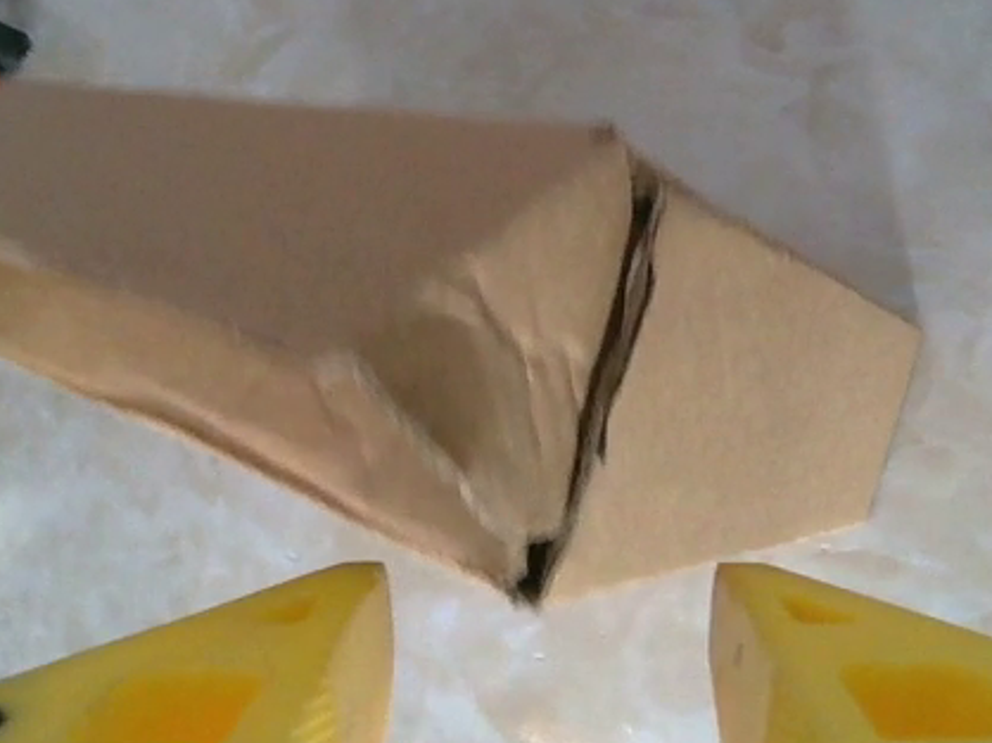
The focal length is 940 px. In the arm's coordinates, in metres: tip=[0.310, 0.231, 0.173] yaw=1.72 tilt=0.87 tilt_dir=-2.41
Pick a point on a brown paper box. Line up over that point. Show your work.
Brown paper box: at (485, 335)
Going straight down, the gripper lands at: (913, 537)
Error right in the picture ≈ -0.004 m
Error up in the picture ≈ 0.027 m
Picture right, in the arm's axes = (cos(yaw), sin(yaw)) = (cos(1.72), sin(1.72)) = (-0.149, 0.989)
Picture up, in the arm's axes = (-sin(yaw), cos(yaw)) = (-0.989, -0.149)
Move = error right × picture right + error up × picture up = -0.004 × (-0.149, 0.989) + 0.027 × (-0.989, -0.149) = (-0.026, -0.008) m
Target = tip + move = (0.310, 0.231) + (-0.026, -0.008) = (0.284, 0.223) m
Distance to move = √((-0.026)² + (-0.008)²) = 0.027 m
Lined up before moving (within 0.02 m)? 0.027 ≥ 0.02, so no
